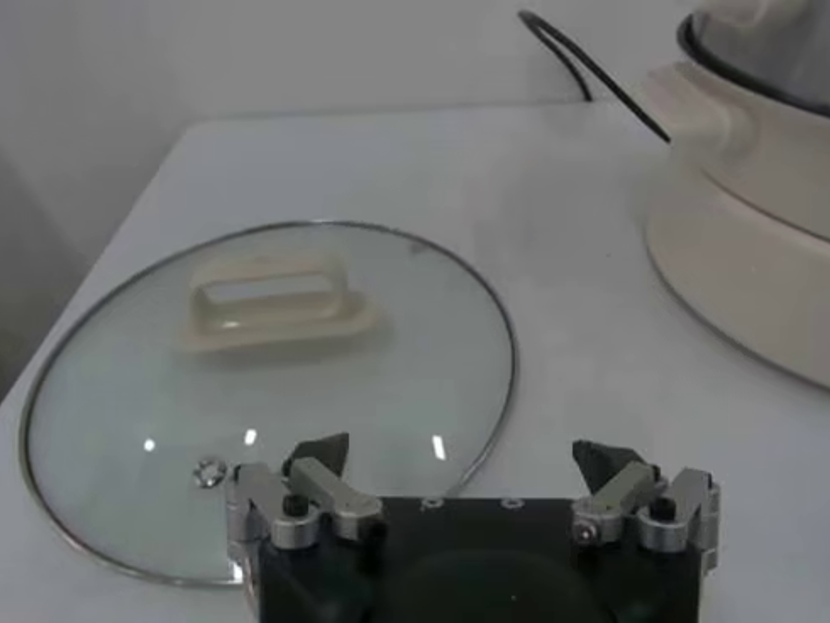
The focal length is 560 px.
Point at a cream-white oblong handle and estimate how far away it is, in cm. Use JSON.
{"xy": [707, 124], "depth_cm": 28.3}
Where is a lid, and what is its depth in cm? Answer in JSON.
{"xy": [156, 410], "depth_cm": 30.8}
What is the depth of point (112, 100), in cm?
59.4
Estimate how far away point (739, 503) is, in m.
0.269
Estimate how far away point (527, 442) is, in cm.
29.7
